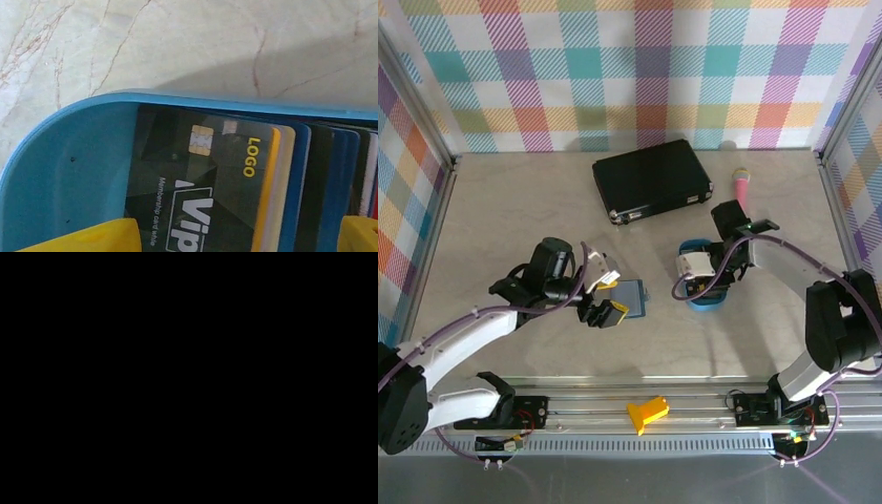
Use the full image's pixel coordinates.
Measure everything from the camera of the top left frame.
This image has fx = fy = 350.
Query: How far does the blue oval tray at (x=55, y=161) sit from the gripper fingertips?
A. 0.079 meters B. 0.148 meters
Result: A
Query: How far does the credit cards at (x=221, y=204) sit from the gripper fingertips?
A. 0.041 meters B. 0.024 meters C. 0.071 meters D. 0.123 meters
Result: A
